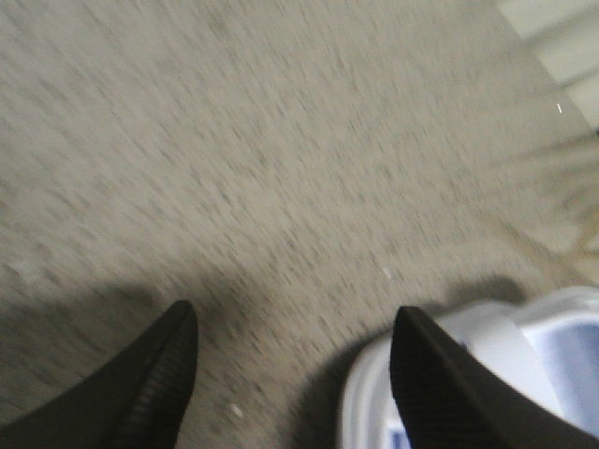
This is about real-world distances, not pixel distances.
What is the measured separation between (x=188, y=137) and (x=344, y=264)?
94 mm

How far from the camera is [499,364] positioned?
7.81 inches

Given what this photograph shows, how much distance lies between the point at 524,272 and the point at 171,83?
1.073 ft

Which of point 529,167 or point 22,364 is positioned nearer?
point 22,364

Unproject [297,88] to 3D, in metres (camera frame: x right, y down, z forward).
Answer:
(-0.001, -0.056, 0.220)

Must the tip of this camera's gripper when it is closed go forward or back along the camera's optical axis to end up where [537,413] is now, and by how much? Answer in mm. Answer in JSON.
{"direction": "back", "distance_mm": 45}

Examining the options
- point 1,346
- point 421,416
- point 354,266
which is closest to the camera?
point 421,416

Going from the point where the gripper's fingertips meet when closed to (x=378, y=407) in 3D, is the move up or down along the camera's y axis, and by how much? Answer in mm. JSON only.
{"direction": "down", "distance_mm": 39}

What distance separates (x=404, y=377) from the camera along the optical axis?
104 mm

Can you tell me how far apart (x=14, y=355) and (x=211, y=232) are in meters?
0.07

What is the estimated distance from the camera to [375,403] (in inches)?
6.62

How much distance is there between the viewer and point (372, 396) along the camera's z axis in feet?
0.56

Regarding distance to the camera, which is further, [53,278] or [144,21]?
[144,21]

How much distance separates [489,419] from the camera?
6.9 centimetres

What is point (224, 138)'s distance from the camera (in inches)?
7.10

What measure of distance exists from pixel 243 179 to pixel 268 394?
3.19 inches

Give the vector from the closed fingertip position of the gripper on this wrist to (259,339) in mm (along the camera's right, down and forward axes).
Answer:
(-15, 16, 55)

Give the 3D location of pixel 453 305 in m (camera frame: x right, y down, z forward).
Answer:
(0.093, 0.060, 0.280)

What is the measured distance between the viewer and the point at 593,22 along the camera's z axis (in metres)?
0.53

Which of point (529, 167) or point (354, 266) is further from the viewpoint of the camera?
point (529, 167)

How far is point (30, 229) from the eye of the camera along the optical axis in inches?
4.91

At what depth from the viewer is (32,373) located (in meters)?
0.12

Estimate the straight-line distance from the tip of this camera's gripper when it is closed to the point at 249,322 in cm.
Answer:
5.7

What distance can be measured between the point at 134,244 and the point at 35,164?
0.117 ft

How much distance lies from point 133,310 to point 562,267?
440mm

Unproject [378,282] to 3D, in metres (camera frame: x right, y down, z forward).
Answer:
(0.039, 0.038, 0.232)

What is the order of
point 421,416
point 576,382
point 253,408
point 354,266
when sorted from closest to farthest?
point 421,416 < point 253,408 < point 354,266 < point 576,382
